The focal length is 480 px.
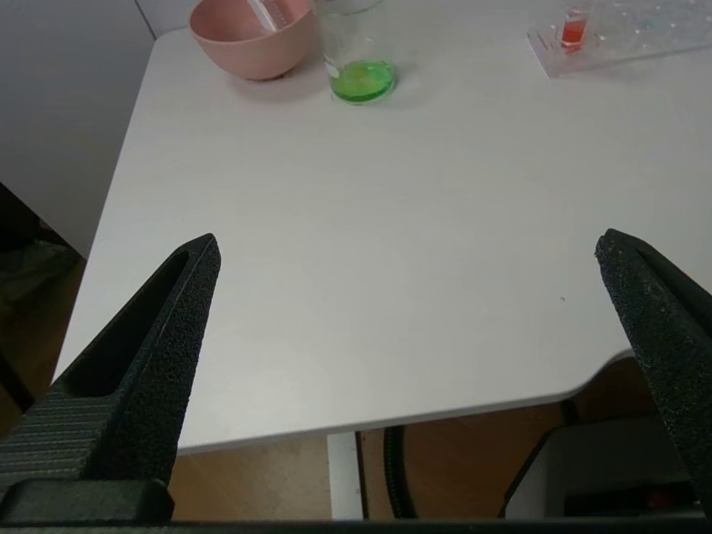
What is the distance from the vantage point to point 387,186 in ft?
1.507

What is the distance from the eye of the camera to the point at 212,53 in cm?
53.6

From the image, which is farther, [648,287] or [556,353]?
[556,353]

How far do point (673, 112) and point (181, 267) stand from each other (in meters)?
0.510

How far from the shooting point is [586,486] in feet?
2.117

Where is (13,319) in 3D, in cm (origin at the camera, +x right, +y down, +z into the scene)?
(-100.6, 15.4, 143.2)

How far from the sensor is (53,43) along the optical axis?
0.707 m

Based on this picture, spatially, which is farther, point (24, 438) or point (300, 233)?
point (300, 233)

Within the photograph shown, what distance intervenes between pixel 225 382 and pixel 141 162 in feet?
0.970

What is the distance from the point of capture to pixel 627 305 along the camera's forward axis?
105 millimetres

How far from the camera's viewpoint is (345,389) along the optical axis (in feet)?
1.173

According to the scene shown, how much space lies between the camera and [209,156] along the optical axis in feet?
1.721

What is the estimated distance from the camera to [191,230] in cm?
47.1

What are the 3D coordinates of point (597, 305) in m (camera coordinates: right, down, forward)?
(0.185, 0.029, 0.359)

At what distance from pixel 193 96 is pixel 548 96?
0.415 m

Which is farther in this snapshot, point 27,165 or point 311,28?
point 27,165

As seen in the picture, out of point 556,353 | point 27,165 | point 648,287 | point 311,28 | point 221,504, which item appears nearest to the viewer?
point 648,287

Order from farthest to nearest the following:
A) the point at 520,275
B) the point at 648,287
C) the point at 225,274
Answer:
1. the point at 225,274
2. the point at 520,275
3. the point at 648,287

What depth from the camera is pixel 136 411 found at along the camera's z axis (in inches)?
3.12

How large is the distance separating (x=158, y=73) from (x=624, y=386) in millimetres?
974

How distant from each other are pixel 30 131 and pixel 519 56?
80.7cm

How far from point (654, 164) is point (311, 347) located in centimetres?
34.5

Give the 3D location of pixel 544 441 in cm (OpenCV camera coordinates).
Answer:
(28.9, 26.8, 72.2)
